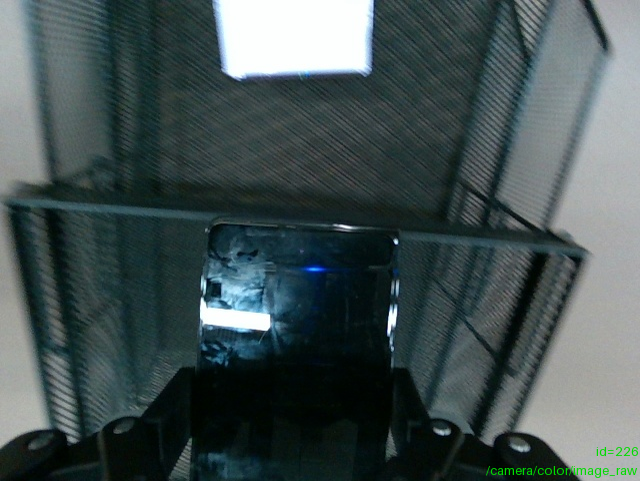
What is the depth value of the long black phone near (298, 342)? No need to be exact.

The camera's distance to the long black phone near (298, 342) comes out to 14 cm.

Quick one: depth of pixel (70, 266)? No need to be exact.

The depth of pixel (70, 266) is 18 cm.

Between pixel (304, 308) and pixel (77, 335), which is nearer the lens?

For pixel (77, 335) versus pixel (304, 308), closer to the camera is pixel (304, 308).

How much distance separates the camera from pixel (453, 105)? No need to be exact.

Pixel (453, 105) sits 29 cm from the camera.

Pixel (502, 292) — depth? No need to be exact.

By my estimate, pixel (502, 292) is 24 cm from the camera.

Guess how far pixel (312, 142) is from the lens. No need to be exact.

The camera depth at pixel (312, 142) is 29 cm.

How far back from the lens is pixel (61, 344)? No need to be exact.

Pixel (61, 344) is at a depth of 19 cm.

